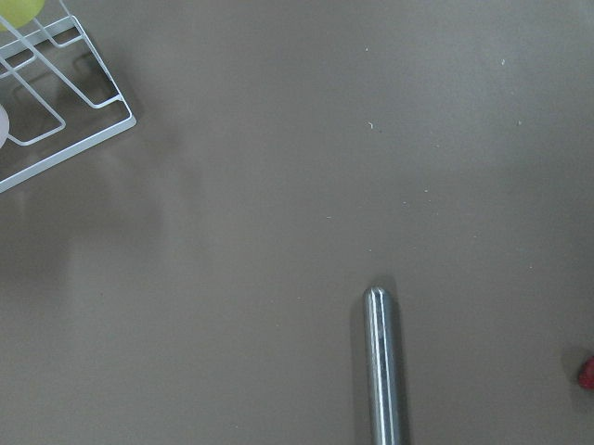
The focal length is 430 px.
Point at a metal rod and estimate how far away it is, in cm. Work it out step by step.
Position in the image: (386, 431)
Opposite edges: (368, 367), (395, 365)
Size in pixels = √((395 - 368)² + (367 - 365)²) = 27 px
True size ≈ 2.2 cm
Depth = focal length · true size / size in pixels = 430 · 2.2 / 27 = 35.0 cm
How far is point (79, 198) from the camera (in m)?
0.390
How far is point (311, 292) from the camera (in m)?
0.384
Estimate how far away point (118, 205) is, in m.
0.391
